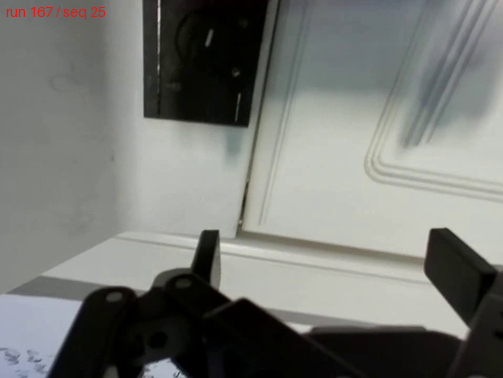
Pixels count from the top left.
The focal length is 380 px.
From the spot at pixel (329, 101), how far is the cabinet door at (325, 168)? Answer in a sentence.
The segment joining the spot at pixel (329, 101) and the cabinet door at (325, 168) has a length of 40mm.
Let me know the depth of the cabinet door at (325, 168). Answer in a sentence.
From the viewpoint of this photo, the cabinet door at (325, 168) is 215mm away.
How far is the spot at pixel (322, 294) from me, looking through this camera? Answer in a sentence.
Along the camera's viewing axis, the spot at pixel (322, 294) is 279mm out.
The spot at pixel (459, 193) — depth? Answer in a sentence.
From the viewpoint of this photo, the spot at pixel (459, 193) is 224mm away.
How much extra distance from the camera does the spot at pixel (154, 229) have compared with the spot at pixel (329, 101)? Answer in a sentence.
Seen from the camera, the spot at pixel (154, 229) lies further off than the spot at pixel (329, 101) by about 30mm.
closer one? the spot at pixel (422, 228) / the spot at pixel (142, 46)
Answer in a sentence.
Of the spot at pixel (422, 228) and the spot at pixel (142, 46), the one in front from the camera's view is the spot at pixel (142, 46).
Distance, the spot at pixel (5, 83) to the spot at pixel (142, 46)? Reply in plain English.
Straight-line distance, the spot at pixel (5, 83) to the spot at pixel (142, 46): 57mm.
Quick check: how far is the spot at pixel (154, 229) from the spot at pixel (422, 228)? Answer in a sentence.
The distance of the spot at pixel (154, 229) from the spot at pixel (422, 228) is about 164mm.
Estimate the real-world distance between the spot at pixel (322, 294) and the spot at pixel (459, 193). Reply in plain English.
Straight-line distance, the spot at pixel (322, 294) to the spot at pixel (459, 193): 116mm.
